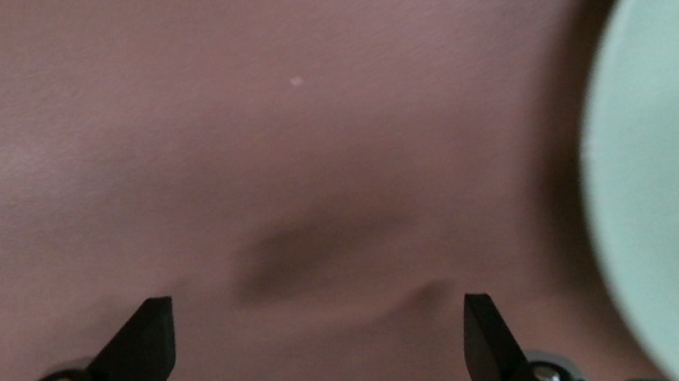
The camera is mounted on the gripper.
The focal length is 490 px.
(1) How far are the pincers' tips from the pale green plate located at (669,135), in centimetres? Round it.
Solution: 13 cm
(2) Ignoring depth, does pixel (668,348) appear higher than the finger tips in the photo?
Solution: no
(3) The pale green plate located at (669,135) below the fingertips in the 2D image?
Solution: no
